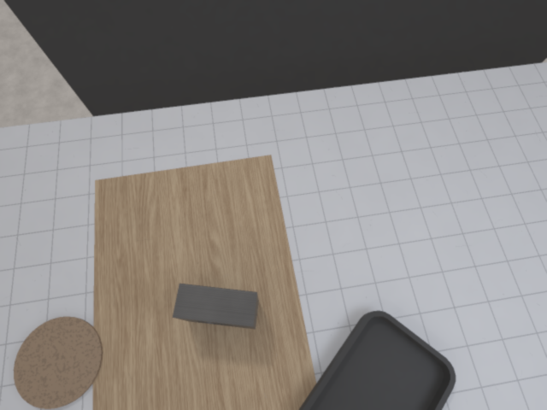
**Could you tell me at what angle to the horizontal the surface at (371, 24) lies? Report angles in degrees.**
about 90 deg

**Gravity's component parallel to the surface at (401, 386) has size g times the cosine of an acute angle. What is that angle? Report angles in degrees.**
about 90 deg

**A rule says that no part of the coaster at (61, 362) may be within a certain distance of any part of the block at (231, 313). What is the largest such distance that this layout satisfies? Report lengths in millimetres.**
about 93mm

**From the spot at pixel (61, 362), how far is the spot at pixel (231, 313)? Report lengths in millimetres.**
about 197mm

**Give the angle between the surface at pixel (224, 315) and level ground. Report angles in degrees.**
about 0 deg

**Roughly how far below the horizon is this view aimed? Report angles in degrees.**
about 69 deg

